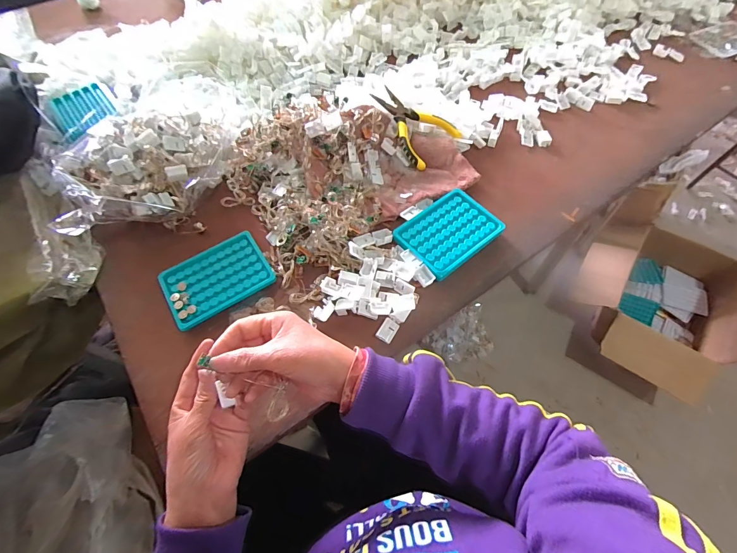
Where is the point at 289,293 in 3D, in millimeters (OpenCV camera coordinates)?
(-106, 23, 474)

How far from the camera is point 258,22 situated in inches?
29.69

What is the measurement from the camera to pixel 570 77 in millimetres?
686

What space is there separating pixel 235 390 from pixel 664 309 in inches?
55.31

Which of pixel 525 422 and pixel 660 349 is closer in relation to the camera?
pixel 525 422

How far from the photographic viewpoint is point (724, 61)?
0.72 meters

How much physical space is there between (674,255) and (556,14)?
37.09 inches

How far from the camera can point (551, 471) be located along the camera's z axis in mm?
262

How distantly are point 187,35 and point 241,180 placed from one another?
403 millimetres

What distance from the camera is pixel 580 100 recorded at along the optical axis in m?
0.65

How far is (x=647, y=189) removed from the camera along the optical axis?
111.5 cm

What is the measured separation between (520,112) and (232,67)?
0.57 metres

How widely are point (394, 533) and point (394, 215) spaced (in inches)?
15.24

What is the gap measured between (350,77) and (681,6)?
781mm

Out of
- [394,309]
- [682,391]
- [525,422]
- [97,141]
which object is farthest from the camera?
[682,391]

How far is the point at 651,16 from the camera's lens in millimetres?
798

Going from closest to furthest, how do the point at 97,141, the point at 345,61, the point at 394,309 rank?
the point at 394,309
the point at 97,141
the point at 345,61

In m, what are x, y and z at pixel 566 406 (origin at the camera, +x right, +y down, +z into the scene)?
(0.607, 0.397, 1.089)

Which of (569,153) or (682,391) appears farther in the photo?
(682,391)

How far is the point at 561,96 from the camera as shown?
0.66 metres

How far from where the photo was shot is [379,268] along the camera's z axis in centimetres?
47.6

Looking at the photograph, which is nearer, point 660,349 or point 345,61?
point 345,61

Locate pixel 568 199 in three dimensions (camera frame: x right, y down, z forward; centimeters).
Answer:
(30.4, -11.7, 54.2)
